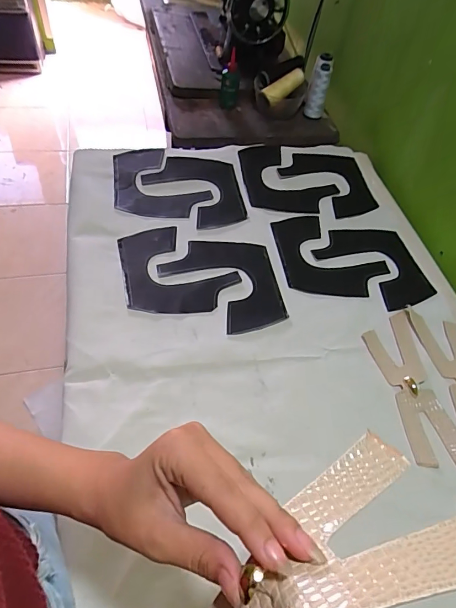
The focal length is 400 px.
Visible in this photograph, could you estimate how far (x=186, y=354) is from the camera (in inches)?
21.33

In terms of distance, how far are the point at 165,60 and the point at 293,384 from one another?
34.18 inches

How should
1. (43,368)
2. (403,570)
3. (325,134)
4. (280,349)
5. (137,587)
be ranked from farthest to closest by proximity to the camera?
(43,368), (325,134), (280,349), (137,587), (403,570)

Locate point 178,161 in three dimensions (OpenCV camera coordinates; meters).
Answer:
(-0.097, -0.279, 0.778)

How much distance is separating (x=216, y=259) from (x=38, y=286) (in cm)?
102.2

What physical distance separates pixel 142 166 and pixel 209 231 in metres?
0.195

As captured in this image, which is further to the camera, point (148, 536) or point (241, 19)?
point (241, 19)

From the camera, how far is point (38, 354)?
1.304m

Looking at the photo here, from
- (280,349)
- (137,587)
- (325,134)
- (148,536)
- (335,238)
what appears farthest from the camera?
(325,134)

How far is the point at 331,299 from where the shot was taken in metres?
0.624

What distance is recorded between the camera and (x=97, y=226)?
2.189 feet

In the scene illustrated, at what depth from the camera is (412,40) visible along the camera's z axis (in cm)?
74.6

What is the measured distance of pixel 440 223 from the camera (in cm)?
72.5

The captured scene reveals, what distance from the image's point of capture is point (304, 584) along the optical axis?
0.170 meters

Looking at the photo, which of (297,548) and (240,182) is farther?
(240,182)

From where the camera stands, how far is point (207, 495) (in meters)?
0.186

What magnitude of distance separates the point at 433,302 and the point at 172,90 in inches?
29.20

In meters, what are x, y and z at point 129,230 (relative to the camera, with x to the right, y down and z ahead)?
(-0.166, -0.123, 0.669)

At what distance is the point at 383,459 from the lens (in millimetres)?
220

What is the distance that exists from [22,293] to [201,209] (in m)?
0.990

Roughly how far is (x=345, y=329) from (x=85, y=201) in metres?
0.492

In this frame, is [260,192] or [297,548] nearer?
[297,548]

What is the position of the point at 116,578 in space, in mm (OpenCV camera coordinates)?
(-109, 268, 388)
